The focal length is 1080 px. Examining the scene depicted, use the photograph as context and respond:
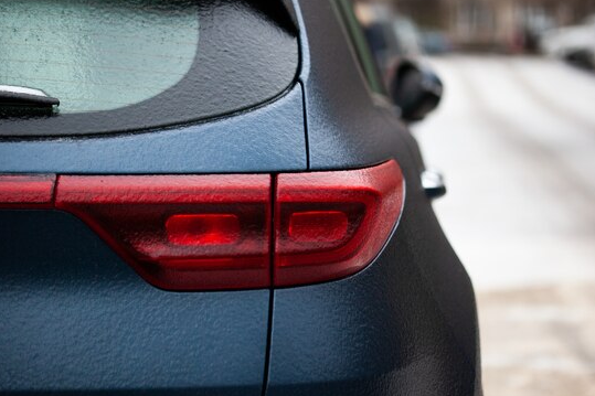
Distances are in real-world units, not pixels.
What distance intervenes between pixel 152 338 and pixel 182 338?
1.7 inches

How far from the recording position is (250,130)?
166 cm

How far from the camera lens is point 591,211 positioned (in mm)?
9113

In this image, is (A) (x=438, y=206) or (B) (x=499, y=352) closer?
(B) (x=499, y=352)

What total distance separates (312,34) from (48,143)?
491 mm

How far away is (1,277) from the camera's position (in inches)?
61.9

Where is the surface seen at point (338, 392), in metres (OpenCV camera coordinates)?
(0.06, 0.29, 1.60)

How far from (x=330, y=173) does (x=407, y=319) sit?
10.4 inches

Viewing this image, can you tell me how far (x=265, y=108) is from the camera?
66.3 inches

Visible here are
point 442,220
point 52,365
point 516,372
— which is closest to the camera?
point 52,365

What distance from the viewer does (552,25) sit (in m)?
74.5

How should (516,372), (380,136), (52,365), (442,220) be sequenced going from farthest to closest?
(442,220) → (516,372) → (380,136) → (52,365)

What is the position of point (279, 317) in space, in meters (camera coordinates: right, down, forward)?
(-0.03, 0.18, 1.59)

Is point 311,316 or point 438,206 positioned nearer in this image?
point 311,316

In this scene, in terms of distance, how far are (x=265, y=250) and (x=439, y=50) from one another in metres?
55.2

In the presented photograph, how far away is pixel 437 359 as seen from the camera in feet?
5.79

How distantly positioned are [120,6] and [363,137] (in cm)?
45

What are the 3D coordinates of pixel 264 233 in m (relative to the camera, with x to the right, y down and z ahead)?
(-0.05, 0.05, 1.62)

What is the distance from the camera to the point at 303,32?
1793mm

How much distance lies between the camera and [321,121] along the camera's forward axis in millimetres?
1698

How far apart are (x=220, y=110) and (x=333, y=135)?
183 millimetres

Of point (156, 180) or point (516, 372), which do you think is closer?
point (156, 180)

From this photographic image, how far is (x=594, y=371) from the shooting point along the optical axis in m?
4.44
